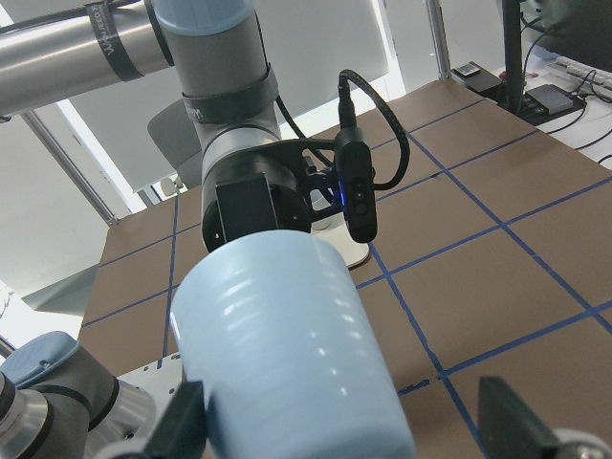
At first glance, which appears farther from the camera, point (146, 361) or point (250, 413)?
point (146, 361)

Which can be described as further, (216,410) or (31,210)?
(31,210)

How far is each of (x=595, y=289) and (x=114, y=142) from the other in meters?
2.324

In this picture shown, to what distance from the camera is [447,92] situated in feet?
4.393

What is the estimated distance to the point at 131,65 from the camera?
44.3 centimetres

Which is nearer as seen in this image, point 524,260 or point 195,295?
point 195,295

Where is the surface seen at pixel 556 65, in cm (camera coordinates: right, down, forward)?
(75.5, -49.9, 134.7)

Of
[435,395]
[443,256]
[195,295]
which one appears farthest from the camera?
[443,256]

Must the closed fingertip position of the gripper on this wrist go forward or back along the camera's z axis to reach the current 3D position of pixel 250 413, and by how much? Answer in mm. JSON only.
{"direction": "back", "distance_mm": 31}

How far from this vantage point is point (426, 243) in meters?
0.885

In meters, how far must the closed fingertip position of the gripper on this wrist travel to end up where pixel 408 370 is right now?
0.571

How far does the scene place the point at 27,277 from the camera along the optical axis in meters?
2.851

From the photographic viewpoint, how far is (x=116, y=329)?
102.9 centimetres

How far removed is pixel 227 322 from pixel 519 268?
0.724 metres

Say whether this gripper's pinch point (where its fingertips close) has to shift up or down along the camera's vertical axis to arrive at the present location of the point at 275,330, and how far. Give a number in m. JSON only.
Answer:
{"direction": "up", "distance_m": 0.025}

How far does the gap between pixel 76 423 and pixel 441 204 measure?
0.769 meters

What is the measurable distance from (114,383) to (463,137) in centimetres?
94.8

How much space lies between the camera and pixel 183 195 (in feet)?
4.720

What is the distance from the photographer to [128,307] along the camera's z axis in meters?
1.078

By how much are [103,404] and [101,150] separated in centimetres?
204.0

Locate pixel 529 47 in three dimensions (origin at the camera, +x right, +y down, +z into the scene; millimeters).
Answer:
(602, -496, 1206)

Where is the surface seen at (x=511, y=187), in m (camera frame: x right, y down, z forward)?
(0.420, -0.086, 0.919)

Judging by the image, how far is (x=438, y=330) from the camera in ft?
2.375

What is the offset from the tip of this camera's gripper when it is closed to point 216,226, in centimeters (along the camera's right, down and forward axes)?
(-7.0, -6.0, 12.5)

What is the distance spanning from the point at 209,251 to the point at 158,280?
2.907 ft

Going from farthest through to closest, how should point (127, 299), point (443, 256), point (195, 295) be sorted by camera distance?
1. point (127, 299)
2. point (443, 256)
3. point (195, 295)

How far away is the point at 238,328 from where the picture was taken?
0.146 metres
